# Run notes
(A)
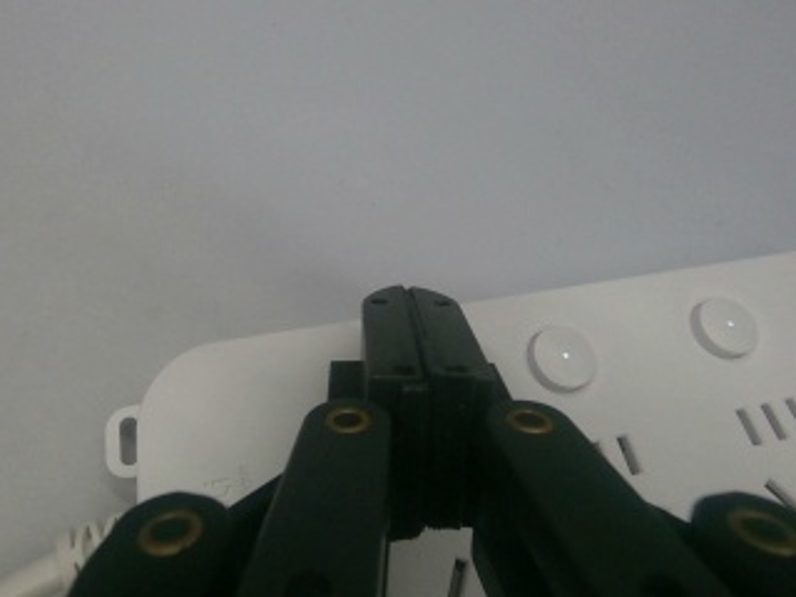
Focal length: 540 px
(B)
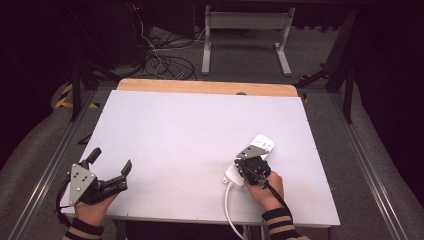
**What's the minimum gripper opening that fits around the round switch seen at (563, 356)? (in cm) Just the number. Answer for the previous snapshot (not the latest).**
1.5

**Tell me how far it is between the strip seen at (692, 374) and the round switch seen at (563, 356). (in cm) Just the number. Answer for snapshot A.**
3.1

